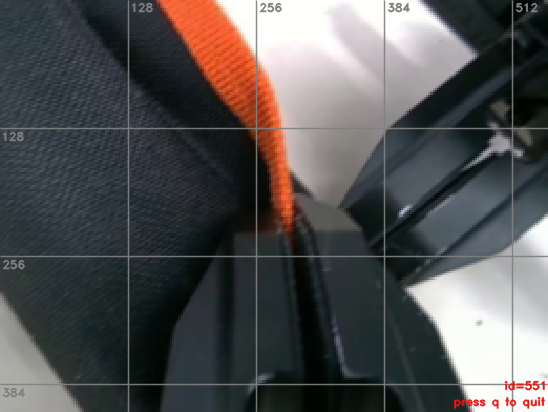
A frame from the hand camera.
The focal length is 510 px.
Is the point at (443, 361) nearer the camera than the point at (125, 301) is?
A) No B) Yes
B
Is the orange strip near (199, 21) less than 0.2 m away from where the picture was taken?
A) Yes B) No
A
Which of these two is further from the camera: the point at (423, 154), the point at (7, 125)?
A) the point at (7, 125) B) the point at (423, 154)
B
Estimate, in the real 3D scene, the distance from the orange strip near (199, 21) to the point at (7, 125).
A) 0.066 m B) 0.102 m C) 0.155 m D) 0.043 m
D
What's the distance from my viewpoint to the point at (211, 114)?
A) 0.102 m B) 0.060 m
A
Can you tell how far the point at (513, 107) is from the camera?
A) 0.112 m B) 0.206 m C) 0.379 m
A
